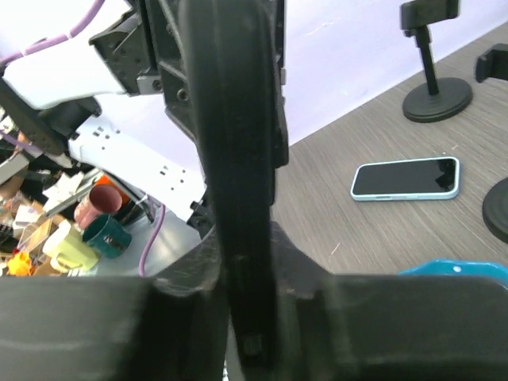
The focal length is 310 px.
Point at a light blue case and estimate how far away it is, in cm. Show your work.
Location: (406, 178)
Endpoints: (353, 182), (460, 177)
Span in pixels = √((460 - 353)² + (182 - 177)²) = 107 px
Real span ≈ 15.3 cm
Distance = focal length × real span / span in pixels = 310 × 15.3 / 107 = 44.3 cm
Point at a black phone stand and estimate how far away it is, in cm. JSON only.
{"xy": [432, 83], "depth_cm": 53.7}
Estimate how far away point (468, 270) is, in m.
0.336
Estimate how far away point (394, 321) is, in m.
0.031
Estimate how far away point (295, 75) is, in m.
0.694
